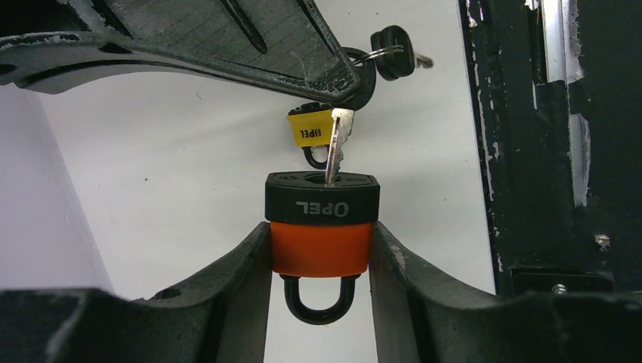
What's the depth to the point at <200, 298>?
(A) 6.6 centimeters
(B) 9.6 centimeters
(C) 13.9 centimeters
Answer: A
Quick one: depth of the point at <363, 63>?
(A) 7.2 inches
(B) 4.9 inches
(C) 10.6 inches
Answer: B
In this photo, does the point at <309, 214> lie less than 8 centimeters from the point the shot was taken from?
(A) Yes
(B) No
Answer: B
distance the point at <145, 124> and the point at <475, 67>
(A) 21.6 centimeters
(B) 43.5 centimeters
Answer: B
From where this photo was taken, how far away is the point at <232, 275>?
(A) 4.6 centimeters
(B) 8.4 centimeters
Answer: B
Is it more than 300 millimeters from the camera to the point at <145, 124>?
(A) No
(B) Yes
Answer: B
